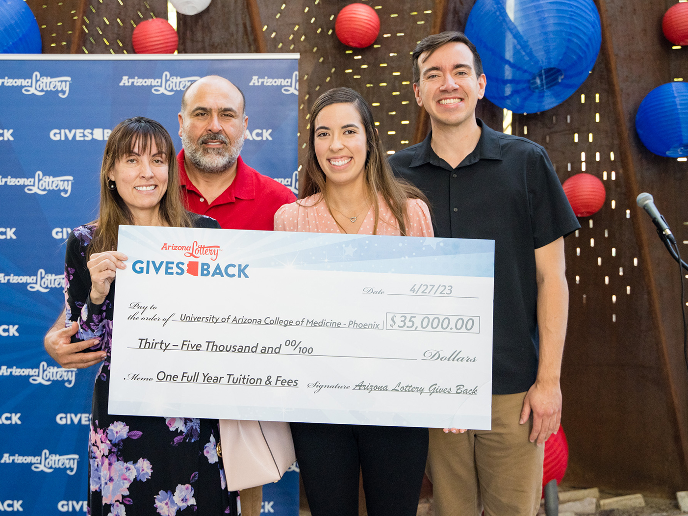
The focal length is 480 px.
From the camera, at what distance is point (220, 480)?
1.41 m

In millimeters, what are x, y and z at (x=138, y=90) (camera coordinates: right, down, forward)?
(-1025, -832, 2340)

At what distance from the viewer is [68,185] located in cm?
232

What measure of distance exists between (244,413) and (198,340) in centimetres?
25

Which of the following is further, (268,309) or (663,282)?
(663,282)

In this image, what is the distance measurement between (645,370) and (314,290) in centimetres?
270

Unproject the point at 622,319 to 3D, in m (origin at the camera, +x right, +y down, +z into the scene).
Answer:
(1.78, 0.40, 3.14)

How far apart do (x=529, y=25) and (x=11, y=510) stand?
11.6ft

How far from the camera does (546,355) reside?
5.32 ft

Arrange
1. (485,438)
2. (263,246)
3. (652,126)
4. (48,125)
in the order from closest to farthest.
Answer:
(263,246)
(485,438)
(48,125)
(652,126)

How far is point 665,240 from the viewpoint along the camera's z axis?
6.10 ft

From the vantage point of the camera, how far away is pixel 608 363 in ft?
10.3

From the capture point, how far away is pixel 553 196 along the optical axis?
1657 mm

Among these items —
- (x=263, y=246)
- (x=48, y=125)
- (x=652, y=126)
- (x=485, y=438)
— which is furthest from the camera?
(x=652, y=126)

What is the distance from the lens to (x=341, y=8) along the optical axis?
3.21 meters

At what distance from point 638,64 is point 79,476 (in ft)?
13.1

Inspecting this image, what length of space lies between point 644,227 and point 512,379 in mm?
2066

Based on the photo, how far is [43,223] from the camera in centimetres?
232

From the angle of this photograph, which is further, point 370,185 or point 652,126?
point 652,126

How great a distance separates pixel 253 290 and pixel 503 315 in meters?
0.85

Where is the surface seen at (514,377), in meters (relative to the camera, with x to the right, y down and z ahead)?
(0.58, 0.40, 1.64)

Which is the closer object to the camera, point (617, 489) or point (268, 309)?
point (268, 309)

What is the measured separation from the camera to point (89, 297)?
141 centimetres
